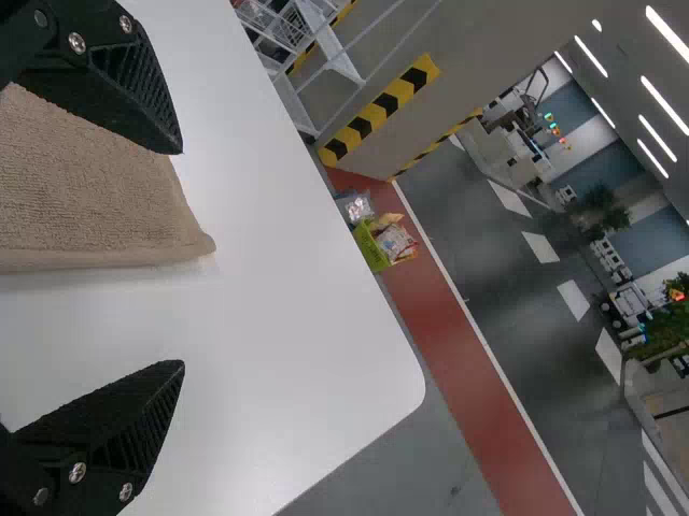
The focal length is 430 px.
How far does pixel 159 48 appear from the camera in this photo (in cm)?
38.9

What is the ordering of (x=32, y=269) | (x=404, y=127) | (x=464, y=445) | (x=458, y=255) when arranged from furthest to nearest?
1. (x=458, y=255)
2. (x=404, y=127)
3. (x=464, y=445)
4. (x=32, y=269)

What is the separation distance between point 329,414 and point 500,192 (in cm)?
690.1

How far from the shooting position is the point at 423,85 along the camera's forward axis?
7.046 feet

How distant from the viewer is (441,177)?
4.384m

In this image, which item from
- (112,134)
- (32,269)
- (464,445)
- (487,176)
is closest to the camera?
(32,269)

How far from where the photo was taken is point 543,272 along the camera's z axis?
18.903ft

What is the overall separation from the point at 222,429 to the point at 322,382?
9.4 centimetres

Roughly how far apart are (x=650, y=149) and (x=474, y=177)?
5.036 meters

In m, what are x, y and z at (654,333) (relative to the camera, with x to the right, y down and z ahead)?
(5.373, 1.388, 7.410)

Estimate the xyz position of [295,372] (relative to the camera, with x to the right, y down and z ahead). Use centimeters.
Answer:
(-3.8, 8.2, 29.7)

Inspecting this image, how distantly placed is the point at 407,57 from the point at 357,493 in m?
1.953

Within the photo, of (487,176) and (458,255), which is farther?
(487,176)

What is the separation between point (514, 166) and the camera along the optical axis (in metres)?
7.634

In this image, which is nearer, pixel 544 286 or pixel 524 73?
pixel 524 73

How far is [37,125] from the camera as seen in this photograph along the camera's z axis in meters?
0.247

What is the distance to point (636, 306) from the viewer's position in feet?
25.896

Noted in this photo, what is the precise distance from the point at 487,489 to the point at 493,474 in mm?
132

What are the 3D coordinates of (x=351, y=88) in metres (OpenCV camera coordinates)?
(0.011, -0.912, 2.303)

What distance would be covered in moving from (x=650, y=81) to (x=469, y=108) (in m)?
6.002

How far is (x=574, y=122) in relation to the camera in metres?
9.167

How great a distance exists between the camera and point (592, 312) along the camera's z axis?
7126 millimetres

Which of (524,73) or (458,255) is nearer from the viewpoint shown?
(524,73)
